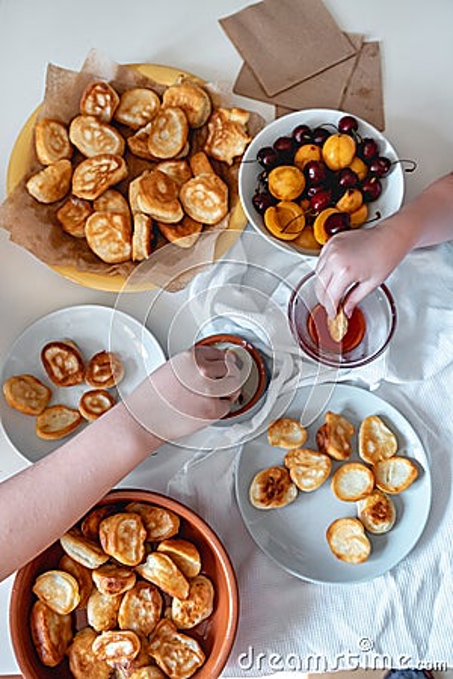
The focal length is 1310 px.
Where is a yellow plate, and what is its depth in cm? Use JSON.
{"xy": [100, 278], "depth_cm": 139.6}
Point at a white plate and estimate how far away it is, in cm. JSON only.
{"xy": [322, 506], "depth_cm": 136.8}
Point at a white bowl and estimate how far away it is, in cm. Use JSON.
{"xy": [313, 121], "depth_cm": 143.5}
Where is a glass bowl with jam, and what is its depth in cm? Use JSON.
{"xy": [358, 326], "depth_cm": 137.4}
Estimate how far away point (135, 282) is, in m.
1.386
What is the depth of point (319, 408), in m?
1.377
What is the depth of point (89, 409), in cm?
136.5
